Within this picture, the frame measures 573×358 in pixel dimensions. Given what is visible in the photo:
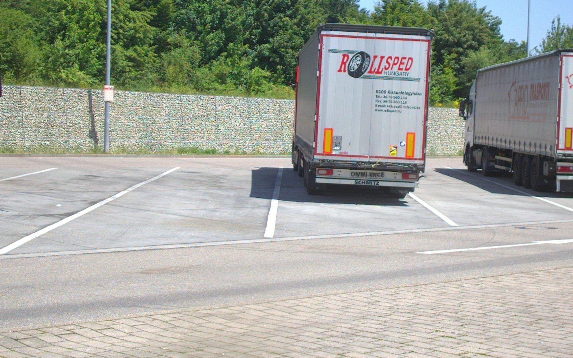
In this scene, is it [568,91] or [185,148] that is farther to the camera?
[185,148]

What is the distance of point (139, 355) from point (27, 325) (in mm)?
2046

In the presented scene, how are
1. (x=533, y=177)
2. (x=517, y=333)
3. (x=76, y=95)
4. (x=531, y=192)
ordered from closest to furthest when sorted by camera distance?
(x=517, y=333) → (x=531, y=192) → (x=533, y=177) → (x=76, y=95)

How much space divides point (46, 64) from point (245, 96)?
955 centimetres

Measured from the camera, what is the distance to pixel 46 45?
164ft

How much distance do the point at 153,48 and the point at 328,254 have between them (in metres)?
37.9

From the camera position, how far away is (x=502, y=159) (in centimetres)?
4238

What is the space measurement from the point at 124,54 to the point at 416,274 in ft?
131

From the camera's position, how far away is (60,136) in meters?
46.9

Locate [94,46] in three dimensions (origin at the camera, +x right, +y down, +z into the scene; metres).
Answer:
(-8.31, -5.71, 51.36)

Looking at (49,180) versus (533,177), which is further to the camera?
(533,177)

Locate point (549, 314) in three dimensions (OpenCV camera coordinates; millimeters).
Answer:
(2173, 1116, 9803)

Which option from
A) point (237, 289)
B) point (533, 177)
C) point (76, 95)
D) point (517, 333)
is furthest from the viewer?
point (76, 95)

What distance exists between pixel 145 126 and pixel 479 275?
37.5m

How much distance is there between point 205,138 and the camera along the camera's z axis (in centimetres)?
5220

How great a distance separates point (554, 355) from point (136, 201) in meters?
17.2

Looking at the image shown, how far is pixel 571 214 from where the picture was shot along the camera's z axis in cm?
2637

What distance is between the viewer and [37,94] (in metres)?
46.5

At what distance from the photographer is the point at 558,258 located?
1573cm

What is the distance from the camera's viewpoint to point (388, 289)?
11.9 metres

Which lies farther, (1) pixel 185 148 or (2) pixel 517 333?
(1) pixel 185 148

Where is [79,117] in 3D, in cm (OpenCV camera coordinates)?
(-831, -244, 4766)

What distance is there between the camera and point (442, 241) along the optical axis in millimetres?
18776
